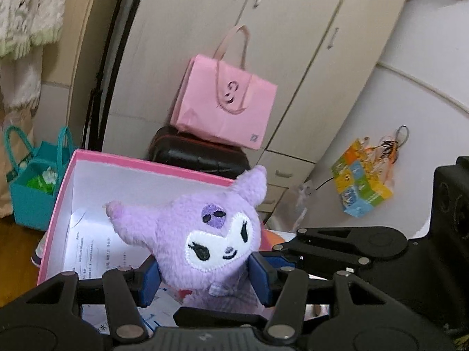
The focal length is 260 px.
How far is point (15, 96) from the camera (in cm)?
71.6
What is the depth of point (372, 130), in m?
0.937
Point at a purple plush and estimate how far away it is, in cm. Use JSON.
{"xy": [201, 238], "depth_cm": 13.2}
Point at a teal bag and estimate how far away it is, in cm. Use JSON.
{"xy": [32, 206], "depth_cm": 70.1}
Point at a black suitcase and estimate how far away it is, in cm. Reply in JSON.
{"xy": [180, 149], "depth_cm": 81.8}
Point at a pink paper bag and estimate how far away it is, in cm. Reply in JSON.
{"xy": [222, 104], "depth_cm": 81.1}
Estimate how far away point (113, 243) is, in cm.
30.3
